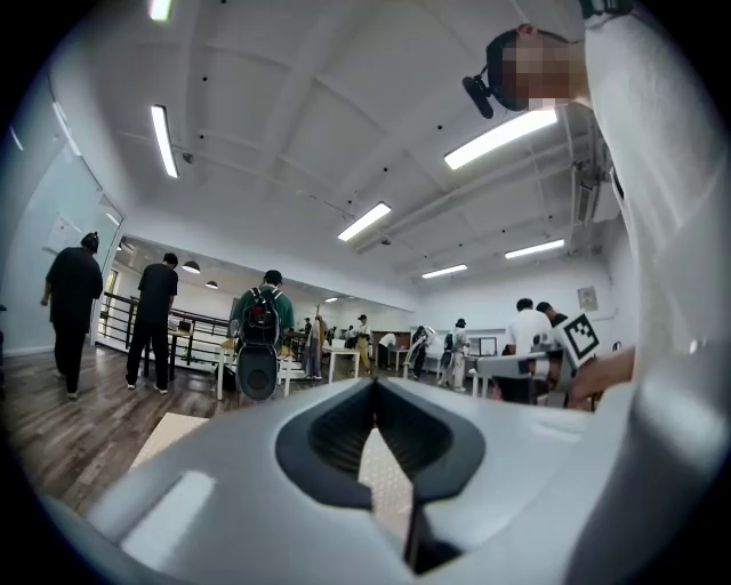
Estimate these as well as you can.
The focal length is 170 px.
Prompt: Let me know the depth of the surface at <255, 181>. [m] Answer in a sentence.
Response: The depth of the surface at <255, 181> is 2.62 m.

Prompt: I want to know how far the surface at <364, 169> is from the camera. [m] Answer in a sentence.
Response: Along the camera's viewing axis, the surface at <364, 169> is 2.42 m out.

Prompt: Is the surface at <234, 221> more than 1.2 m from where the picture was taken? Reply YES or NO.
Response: YES

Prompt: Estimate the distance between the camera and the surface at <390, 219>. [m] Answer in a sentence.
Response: The estimated depth of the surface at <390, 219> from the camera is 3.39 m.

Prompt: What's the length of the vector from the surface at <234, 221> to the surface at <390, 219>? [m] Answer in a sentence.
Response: The actual distance between the surface at <234, 221> and the surface at <390, 219> is close to 3.23 m.

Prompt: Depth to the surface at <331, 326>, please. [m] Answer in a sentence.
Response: The estimated depth of the surface at <331, 326> from the camera is 5.49 m.

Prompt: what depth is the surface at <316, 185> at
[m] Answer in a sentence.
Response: The camera sees the surface at <316, 185> at a depth of 2.81 m.

